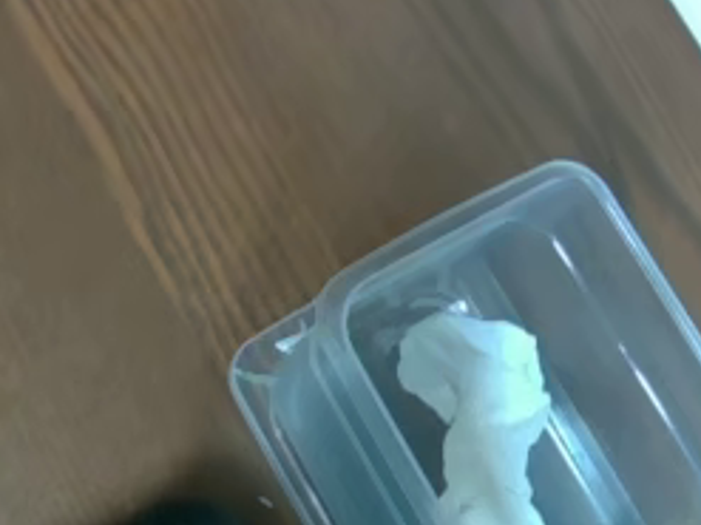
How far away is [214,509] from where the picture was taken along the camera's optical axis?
0.369 m

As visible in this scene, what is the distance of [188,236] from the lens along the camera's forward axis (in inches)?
16.01

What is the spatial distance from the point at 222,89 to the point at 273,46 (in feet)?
0.124

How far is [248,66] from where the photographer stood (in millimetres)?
449

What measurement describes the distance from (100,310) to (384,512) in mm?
143

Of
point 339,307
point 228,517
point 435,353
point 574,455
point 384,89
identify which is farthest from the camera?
point 384,89

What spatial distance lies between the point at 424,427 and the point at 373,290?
0.318 ft

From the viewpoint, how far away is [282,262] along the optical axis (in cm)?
42.1

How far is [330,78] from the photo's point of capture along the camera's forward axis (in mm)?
466

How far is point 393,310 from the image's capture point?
42.0 centimetres

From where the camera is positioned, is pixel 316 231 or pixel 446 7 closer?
pixel 316 231

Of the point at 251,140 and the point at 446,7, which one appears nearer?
the point at 251,140

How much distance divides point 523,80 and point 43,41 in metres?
0.249

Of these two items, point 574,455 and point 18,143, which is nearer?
point 18,143

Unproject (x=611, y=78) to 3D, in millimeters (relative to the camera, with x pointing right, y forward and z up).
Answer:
(139, 539, 99)

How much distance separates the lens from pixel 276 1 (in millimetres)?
469

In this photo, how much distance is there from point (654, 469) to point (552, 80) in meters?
0.217

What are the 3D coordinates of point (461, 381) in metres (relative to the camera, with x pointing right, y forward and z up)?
(0.046, 0.403, -0.051)

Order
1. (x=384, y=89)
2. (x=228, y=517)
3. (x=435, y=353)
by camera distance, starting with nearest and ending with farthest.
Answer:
(x=228, y=517)
(x=435, y=353)
(x=384, y=89)

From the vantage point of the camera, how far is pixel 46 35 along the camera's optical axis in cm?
41.3

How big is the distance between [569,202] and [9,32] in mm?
250

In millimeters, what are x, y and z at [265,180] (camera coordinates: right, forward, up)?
(-41, 432, 38)

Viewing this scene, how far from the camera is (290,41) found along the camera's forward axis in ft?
1.522
